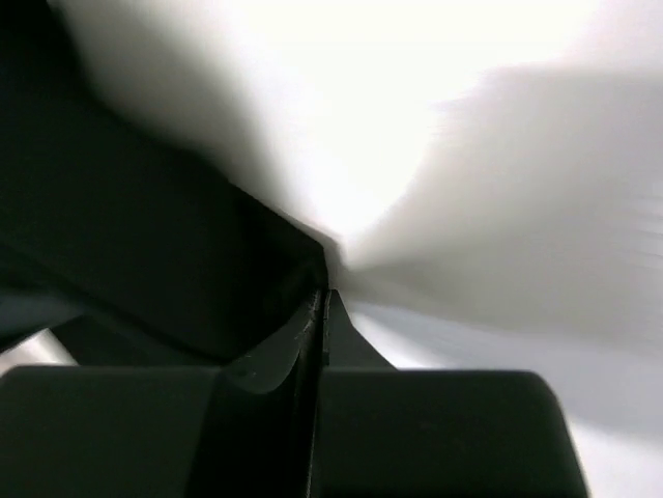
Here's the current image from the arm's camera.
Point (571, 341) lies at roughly eleven centimetres from the camera.
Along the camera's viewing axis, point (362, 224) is thirteen centimetres out.
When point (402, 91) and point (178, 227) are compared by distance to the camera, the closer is point (402, 91).
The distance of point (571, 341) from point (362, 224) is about seven centimetres.
